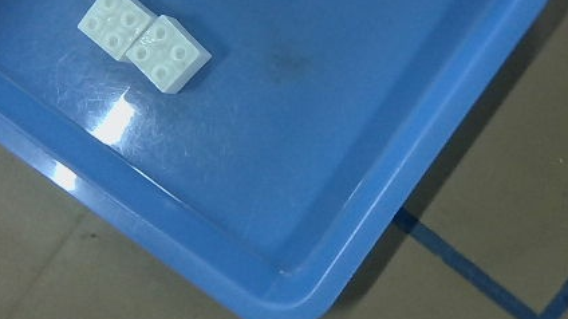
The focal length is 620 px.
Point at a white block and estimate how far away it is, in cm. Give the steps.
Location: (166, 54)
Edge pixels: (145, 32), (191, 77)
Size in the image = √((191 - 145)² + (77 - 32)²) = 64 px
Real size ≈ 3.5 cm
Depth = focal length · real size / size in the image = 620 · 3.5 / 64 = 33.9 cm
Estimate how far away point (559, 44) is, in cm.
34.7
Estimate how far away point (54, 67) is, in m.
0.38
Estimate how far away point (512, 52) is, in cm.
35.0
